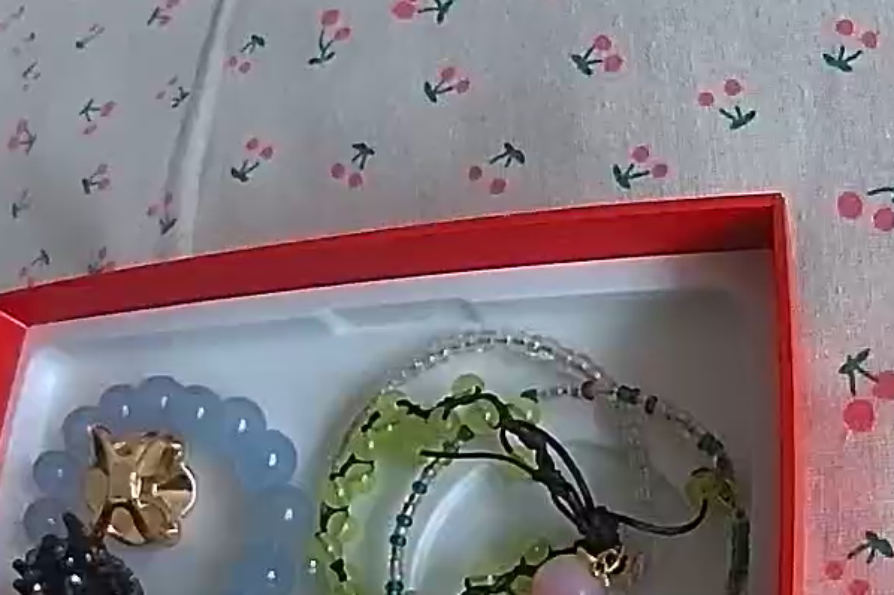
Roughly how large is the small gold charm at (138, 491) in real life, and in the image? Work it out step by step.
Real span ≈ 2.2 cm
Opposite edges: (137, 543), (141, 434)
Apparent span = √((141 - 137)² + (543 - 434)²) = 109 px
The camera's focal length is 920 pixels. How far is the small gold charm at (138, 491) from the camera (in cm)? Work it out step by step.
Distance from the camera = focal length · real span / apparent span = 920 · 2.2 / 109 = 18.6 cm
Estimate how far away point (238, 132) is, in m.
0.247
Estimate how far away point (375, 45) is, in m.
0.233
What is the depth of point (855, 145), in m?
0.180
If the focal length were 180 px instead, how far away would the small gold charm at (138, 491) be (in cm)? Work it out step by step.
Distance from the camera = focal length · real span / apparent span = 180 · 2.2 / 109 = 3.6 cm
